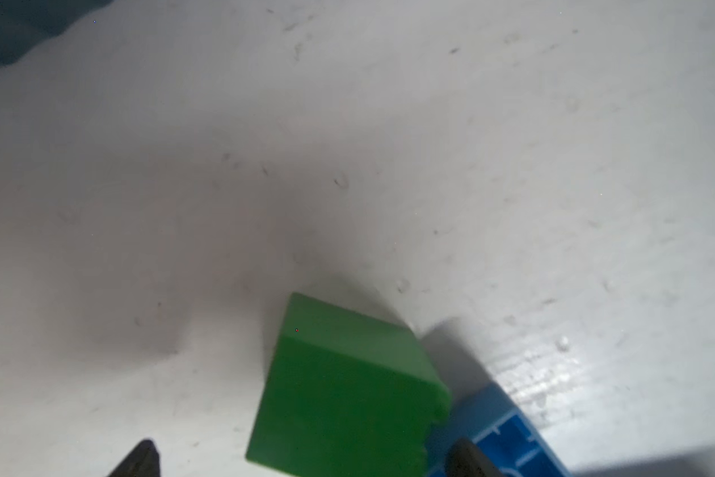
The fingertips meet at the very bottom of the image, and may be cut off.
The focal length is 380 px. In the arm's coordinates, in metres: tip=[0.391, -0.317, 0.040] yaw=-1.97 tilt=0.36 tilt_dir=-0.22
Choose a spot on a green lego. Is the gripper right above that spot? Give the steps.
Green lego: pixel (354, 398)
Where the gripper would land: (297, 461)
Offset right in the image ~ 0.013 m
Offset up in the image ~ 0.018 m
Image right, in the arm's axes = (cos(yaw), sin(yaw)) = (cos(-1.97), sin(-1.97)) = (-0.389, -0.921)
Image up, in the arm's axes = (-sin(yaw), cos(yaw)) = (0.921, -0.389)
Move = offset right * image right + offset up * image up = 0.013 * (-0.389, -0.921) + 0.018 * (0.921, -0.389) = (0.012, -0.019) m
New position = tip + move = (0.391, -0.317) + (0.012, -0.019) = (0.403, -0.336) m
Length of the move = sqrt(0.012**2 + (-0.019)**2) = 0.022 m
Lined up (within 0.02 m)? 0.022 >= 0.02, so no
